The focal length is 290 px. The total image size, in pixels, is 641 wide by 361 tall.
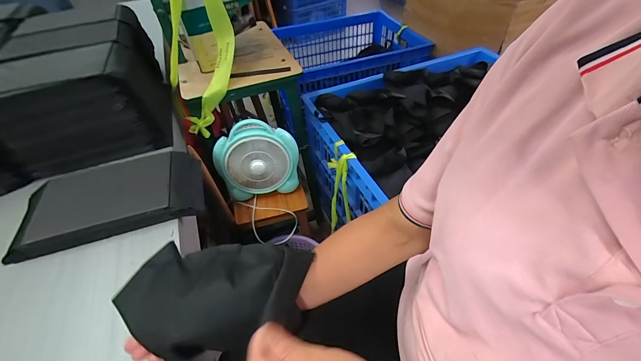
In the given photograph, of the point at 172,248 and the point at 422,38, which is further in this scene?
the point at 422,38

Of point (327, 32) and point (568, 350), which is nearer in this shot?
point (568, 350)

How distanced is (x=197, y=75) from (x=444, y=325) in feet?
2.765

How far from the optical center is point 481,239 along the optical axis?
0.225 meters

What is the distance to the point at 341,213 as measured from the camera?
3.565 ft

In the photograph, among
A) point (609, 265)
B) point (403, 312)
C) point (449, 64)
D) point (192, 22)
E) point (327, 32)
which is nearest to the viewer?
point (609, 265)

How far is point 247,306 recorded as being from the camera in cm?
29.4

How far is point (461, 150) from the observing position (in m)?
0.252

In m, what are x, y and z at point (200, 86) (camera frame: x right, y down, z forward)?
(-0.330, -0.257, 0.807)

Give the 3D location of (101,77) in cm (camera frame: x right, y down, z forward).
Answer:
(-39.1, -18.4, 52.5)

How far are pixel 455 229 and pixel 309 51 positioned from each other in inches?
75.69

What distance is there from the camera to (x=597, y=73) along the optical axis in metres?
0.167

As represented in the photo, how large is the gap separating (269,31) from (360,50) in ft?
3.589

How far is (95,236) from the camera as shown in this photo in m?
0.477

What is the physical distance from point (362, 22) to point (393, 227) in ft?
6.190

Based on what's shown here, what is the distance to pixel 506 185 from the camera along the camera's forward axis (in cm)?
21.2

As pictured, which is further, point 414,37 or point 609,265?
point 414,37

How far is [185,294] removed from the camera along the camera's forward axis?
0.308 m

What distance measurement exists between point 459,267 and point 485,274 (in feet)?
0.078

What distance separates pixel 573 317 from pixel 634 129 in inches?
4.33

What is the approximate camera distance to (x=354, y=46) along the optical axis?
1.962 m

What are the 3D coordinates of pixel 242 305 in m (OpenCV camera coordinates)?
(-0.078, 0.125, 0.293)

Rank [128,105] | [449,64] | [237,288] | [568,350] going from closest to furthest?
[568,350] < [237,288] < [128,105] < [449,64]
